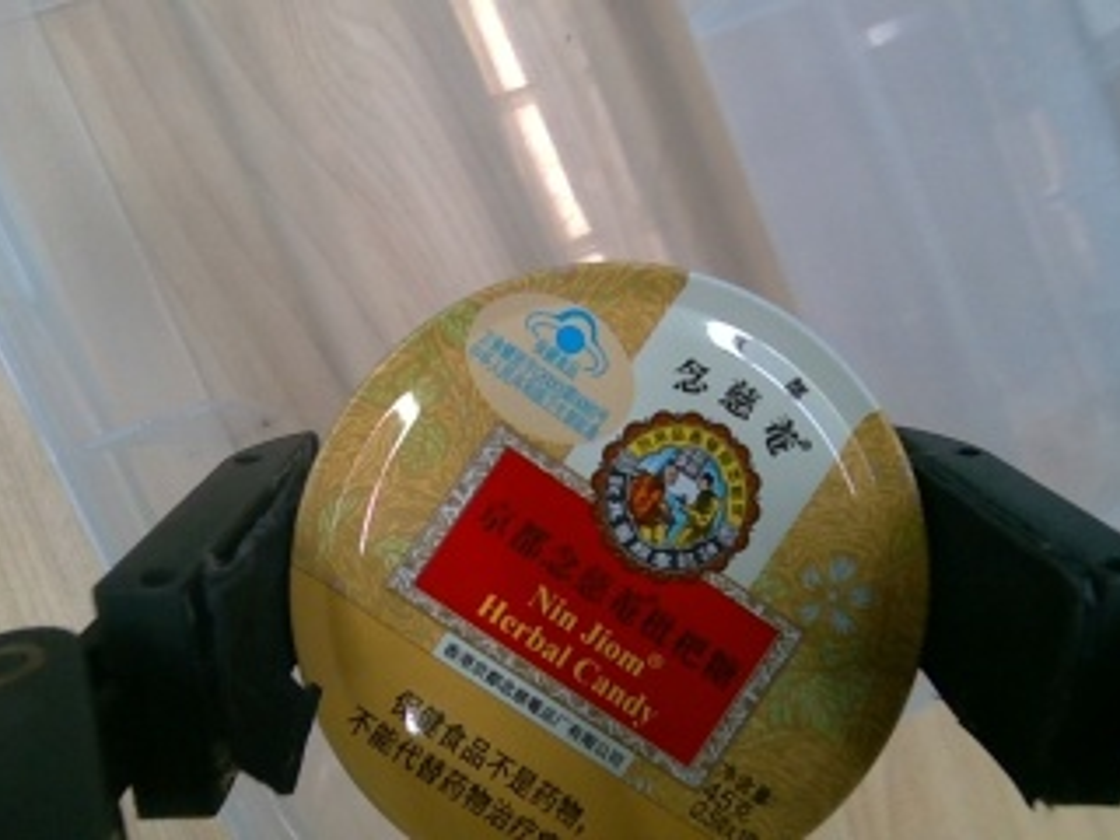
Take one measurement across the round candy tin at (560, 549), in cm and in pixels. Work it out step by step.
True size ≈ 6.6 cm
Edges: (295, 549), (922, 549)
Apparent size = 922 − 295 = 627 px
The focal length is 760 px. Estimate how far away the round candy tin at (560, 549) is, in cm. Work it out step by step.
Depth = focal length × true size ÷ apparent size = 760 × 6.6 ÷ 627 = 8.0 cm
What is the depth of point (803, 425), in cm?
7.9
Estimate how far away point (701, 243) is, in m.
0.234
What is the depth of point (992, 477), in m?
0.080
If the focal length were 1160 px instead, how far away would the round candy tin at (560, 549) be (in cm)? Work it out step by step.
Depth = focal length × true size ÷ apparent size = 1160 × 6.6 ÷ 627 = 12.2 cm
